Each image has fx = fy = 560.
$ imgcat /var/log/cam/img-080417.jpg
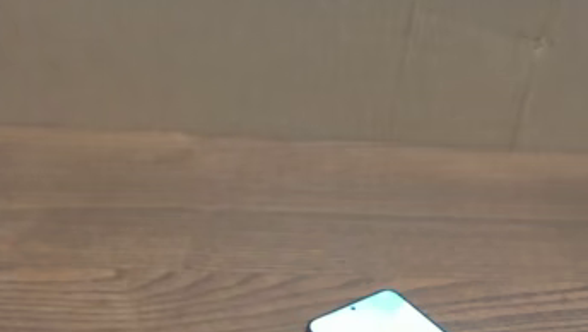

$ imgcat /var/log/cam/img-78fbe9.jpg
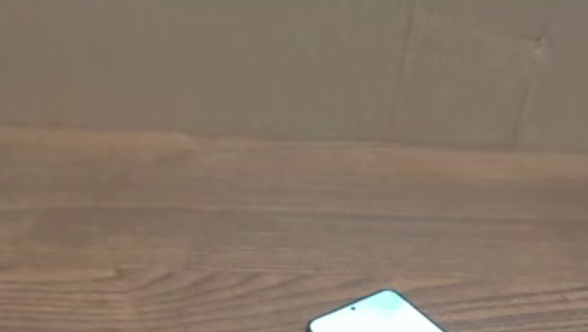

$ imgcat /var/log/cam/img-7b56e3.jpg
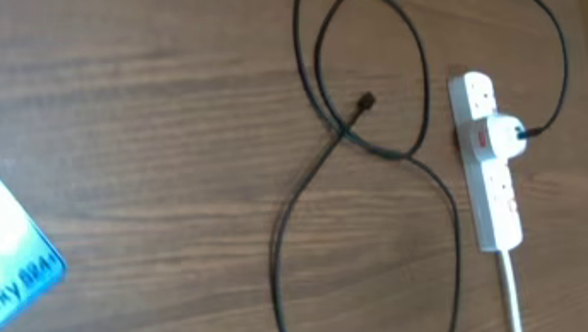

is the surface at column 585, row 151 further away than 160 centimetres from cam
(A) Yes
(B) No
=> B
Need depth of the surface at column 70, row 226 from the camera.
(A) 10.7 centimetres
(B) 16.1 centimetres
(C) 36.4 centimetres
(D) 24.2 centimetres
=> C
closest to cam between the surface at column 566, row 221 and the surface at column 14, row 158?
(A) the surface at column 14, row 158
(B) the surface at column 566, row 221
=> A
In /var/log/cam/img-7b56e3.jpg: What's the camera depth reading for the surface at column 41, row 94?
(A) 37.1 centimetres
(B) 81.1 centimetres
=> A
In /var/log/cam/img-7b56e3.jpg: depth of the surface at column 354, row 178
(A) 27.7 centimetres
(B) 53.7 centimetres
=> B
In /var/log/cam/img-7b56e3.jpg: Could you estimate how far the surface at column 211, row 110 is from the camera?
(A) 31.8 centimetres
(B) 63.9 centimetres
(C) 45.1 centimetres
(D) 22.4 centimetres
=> C
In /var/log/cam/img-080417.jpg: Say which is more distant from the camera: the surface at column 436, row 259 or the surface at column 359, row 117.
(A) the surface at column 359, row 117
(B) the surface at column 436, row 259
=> A
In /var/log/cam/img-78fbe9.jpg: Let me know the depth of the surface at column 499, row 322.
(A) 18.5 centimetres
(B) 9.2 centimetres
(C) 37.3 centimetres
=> C
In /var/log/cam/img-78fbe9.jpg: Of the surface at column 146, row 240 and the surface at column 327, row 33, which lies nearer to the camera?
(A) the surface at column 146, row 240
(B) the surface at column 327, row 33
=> A
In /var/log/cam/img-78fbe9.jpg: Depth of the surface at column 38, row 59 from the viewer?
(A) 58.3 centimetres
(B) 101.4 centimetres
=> A
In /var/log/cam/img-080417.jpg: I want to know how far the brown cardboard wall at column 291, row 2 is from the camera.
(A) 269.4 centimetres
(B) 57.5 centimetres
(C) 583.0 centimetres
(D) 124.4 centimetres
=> B
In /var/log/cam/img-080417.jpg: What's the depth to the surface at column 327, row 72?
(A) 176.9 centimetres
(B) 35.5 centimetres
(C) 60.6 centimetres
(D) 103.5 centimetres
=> C
